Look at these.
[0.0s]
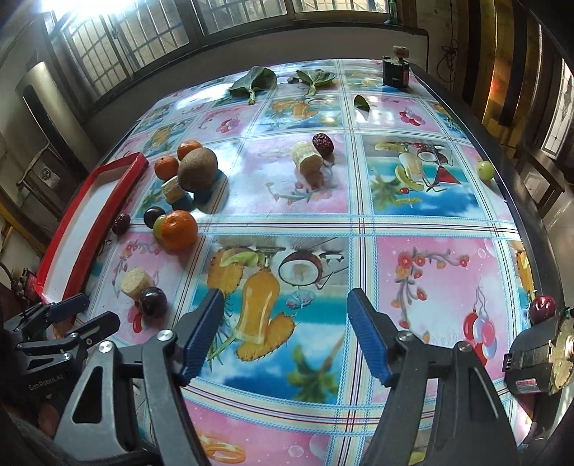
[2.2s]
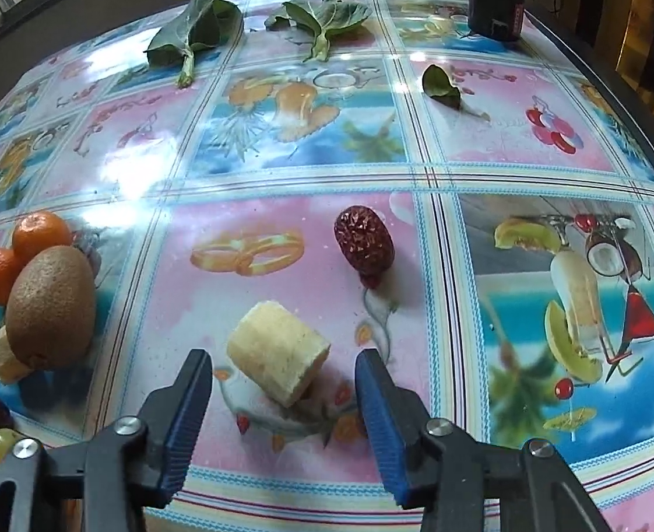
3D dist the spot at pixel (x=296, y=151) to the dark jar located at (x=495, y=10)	25.0 centimeters.
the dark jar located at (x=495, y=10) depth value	24.1 centimeters.
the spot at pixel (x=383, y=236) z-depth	13.8 centimeters.
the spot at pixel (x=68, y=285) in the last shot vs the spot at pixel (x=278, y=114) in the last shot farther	The spot at pixel (x=278, y=114) in the last shot.
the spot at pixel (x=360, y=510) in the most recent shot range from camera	10.1 centimeters.
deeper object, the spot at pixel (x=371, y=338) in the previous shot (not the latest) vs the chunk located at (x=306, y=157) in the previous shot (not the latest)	The chunk located at (x=306, y=157) in the previous shot (not the latest).
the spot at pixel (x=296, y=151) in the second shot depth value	19.3 centimeters.
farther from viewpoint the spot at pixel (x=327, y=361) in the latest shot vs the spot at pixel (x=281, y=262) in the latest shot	The spot at pixel (x=281, y=262) in the latest shot.
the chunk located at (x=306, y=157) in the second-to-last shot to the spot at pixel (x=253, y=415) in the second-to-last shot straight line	21.9 centimeters.
